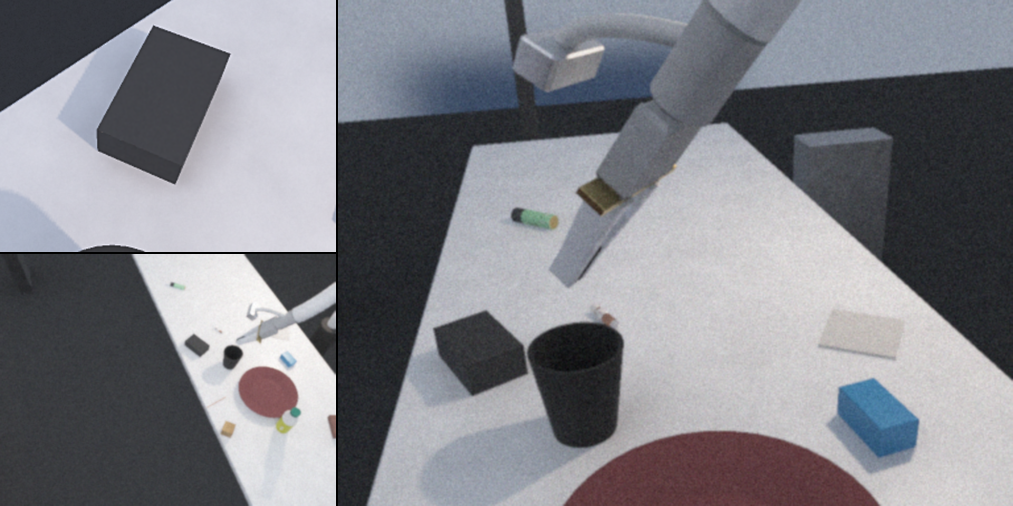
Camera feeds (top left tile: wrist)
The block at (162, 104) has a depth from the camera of 11.2 inches.
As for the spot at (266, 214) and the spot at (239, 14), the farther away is the spot at (239, 14).
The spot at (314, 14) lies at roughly 14.6 inches from the camera.
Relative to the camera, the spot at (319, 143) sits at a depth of 12.6 inches.
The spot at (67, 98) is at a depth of 12.4 inches.
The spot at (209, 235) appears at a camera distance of 11.2 inches.
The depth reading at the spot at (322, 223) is 11.6 inches.
